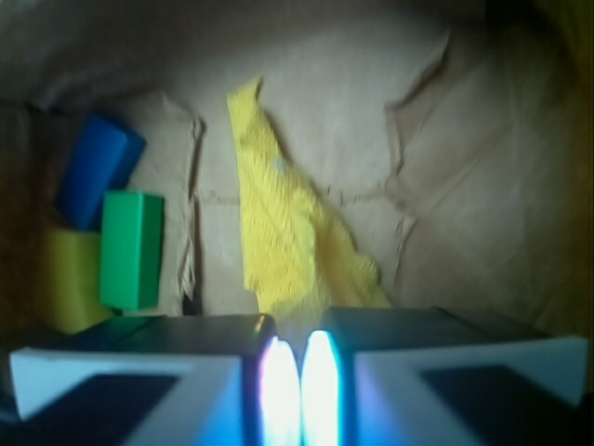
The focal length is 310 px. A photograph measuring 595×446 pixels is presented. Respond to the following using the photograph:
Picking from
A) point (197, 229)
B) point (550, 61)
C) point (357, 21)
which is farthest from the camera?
point (197, 229)

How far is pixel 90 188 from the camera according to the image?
16.3 cm

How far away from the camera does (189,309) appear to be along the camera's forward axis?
16.4 centimetres

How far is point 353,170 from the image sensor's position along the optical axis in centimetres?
14.2

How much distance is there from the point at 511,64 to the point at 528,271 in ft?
0.286

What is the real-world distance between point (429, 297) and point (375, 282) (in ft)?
0.083

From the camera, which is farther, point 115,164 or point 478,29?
point 115,164

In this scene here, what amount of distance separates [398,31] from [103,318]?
8.08 inches

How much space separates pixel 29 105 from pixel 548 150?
0.815 ft

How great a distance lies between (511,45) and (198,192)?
0.519 ft

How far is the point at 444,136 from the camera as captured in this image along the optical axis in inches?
5.09

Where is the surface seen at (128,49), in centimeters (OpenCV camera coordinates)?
(-8.0, -9.2, 15.1)

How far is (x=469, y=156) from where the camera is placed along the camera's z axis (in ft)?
0.419

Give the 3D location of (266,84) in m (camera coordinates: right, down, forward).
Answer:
(-0.008, -0.071, 0.151)

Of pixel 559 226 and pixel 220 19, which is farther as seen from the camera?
pixel 220 19

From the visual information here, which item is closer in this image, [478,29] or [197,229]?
[478,29]

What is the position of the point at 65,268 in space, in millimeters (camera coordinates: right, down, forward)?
(-113, 21, 154)

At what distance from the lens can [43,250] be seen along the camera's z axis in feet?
0.516

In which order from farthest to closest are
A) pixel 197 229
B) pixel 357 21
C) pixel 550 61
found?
pixel 197 229
pixel 357 21
pixel 550 61

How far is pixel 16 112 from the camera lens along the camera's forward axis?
146 mm

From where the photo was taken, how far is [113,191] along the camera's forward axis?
16.7 cm

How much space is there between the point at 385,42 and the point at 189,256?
14.2cm

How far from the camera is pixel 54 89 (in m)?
0.155
